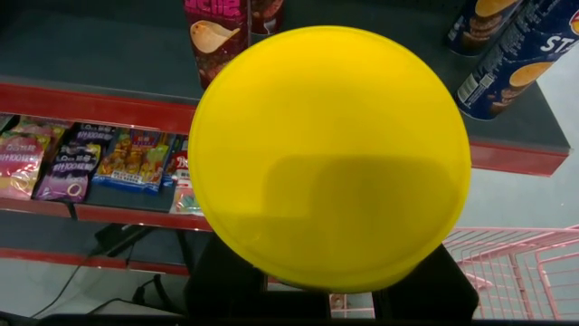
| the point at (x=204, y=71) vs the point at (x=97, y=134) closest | The point at (x=204, y=71). |
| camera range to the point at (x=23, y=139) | 29.6 inches. |
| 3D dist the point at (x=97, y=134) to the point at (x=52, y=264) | 24.4 inches. |
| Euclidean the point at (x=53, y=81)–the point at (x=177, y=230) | 32.2 inches. |
